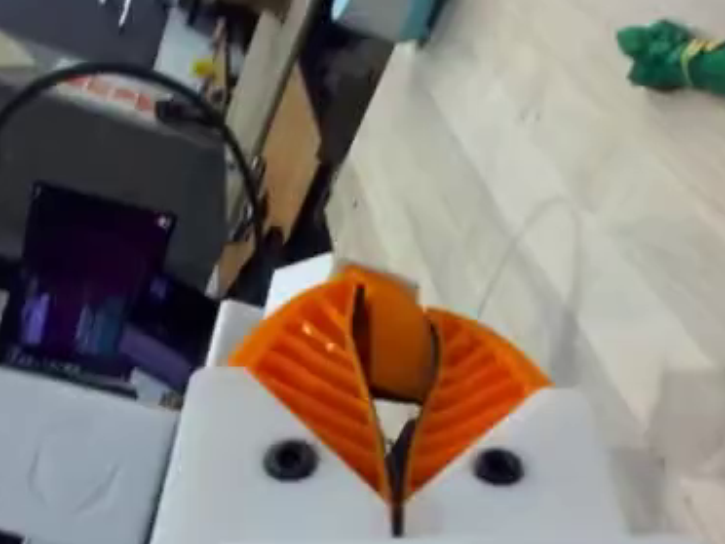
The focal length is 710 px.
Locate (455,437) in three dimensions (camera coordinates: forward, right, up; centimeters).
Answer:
(14.8, 1.9, -3.4)

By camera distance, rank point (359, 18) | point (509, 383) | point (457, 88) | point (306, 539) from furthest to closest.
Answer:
1. point (359, 18)
2. point (457, 88)
3. point (509, 383)
4. point (306, 539)

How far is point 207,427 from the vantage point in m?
0.14

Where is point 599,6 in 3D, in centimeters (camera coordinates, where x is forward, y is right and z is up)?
(43.9, 14.7, 16.5)

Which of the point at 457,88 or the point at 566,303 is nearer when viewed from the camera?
the point at 566,303

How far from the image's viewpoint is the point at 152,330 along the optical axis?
6.521ft

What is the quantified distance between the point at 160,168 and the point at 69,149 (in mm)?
380

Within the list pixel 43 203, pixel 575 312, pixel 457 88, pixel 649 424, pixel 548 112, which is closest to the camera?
pixel 649 424

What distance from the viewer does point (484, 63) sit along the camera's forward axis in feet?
1.89

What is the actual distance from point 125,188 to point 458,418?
10.512 ft

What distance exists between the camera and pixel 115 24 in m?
6.01

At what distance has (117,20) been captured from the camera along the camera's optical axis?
602.6 centimetres

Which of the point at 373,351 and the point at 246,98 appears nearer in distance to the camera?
the point at 373,351

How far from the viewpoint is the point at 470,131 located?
566 millimetres

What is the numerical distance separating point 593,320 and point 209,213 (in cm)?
294.0

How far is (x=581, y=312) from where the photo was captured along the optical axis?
0.38 meters

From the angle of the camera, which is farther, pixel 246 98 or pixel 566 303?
pixel 246 98

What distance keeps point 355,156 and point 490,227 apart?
375 mm

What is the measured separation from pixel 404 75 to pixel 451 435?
64.9cm

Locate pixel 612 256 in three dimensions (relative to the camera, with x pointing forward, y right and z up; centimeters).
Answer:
(36.7, 13.0, 0.8)

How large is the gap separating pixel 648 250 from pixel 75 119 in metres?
3.06

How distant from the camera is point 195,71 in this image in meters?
5.06

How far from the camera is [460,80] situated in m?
0.61
